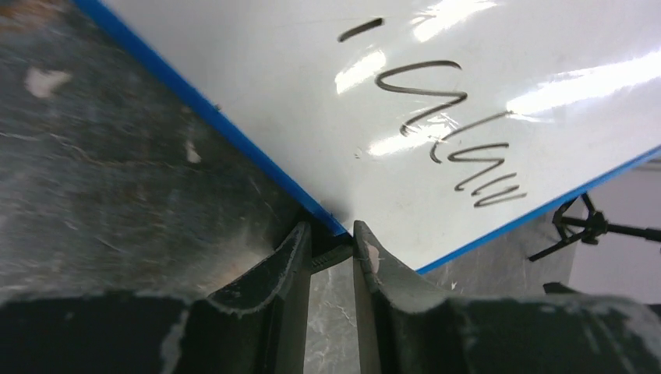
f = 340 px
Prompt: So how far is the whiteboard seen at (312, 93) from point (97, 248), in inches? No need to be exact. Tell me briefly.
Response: The straight-line distance between the whiteboard seen at (312, 93) and point (97, 248) is 4 in.

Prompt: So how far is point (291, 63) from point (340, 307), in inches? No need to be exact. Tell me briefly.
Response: The straight-line distance between point (291, 63) and point (340, 307) is 6 in.

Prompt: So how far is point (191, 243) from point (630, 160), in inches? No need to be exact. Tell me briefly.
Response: The straight-line distance between point (191, 243) and point (630, 160) is 9 in.

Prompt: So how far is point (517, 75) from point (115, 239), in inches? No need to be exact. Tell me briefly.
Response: The straight-line distance between point (517, 75) and point (115, 239) is 7 in.

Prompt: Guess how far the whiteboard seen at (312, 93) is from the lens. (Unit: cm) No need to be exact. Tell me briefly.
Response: From the lens, the whiteboard seen at (312, 93) is about 13 cm away.

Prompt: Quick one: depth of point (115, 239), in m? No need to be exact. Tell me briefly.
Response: Measured from the camera, point (115, 239) is 0.12 m away.

